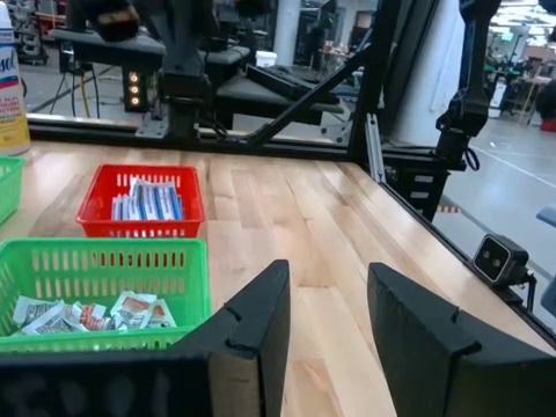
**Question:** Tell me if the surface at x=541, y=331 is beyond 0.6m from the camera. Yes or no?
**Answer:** no

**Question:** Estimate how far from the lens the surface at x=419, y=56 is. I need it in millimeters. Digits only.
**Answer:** 3150

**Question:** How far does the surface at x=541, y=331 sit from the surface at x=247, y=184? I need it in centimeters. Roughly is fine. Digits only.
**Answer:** 43

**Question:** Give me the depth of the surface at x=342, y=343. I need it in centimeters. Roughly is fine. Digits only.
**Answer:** 31

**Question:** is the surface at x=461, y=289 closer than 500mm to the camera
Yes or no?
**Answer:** yes

